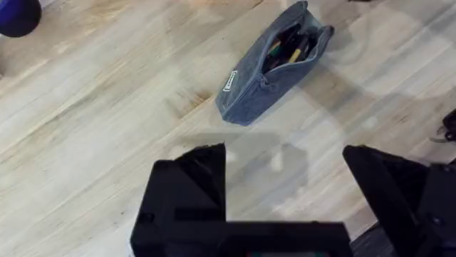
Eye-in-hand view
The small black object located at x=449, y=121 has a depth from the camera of 0.476 m.
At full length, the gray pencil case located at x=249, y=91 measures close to 0.235 m.
